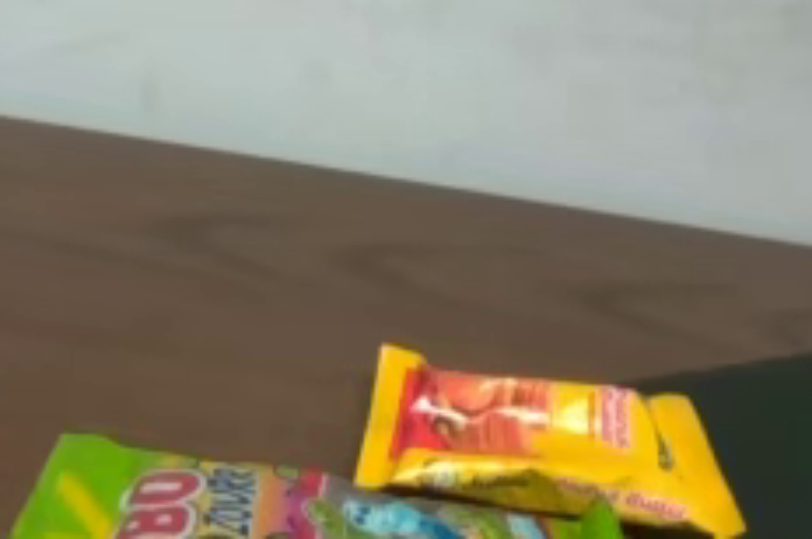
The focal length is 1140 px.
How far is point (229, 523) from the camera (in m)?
0.34
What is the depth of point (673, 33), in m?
0.57
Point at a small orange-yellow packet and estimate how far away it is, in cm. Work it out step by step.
Position in the image: (547, 446)
Edges: (369, 414), (719, 469)
Span in the image = sqrt((719 - 369)^2 + (469 - 414)^2) = 354 px
Real span ≈ 12.1 cm
Depth = focal length * real span / span in the image = 1140 * 12.1 / 354 = 39.0 cm
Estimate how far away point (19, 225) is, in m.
0.51
